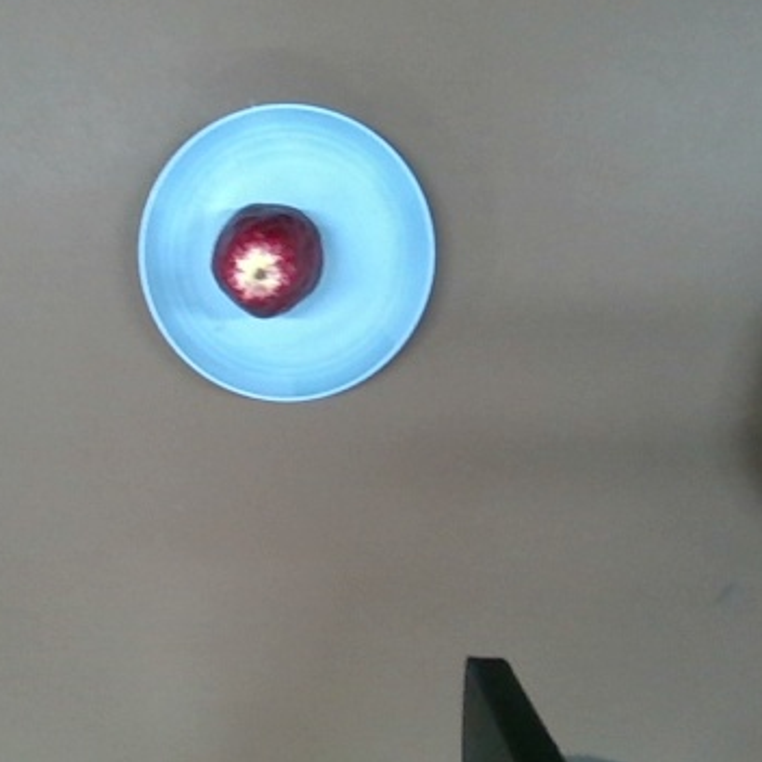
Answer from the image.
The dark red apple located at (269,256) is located 376 mm from the end effector's fingertips.
